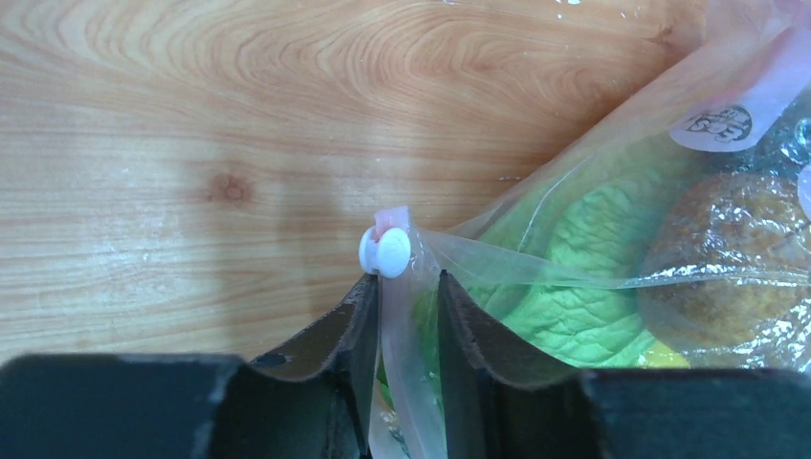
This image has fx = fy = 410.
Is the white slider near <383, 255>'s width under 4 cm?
Yes
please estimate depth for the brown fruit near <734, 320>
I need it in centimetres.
11 cm
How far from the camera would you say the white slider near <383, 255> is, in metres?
0.13 m
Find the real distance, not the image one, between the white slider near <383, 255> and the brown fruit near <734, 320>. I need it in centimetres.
10 cm
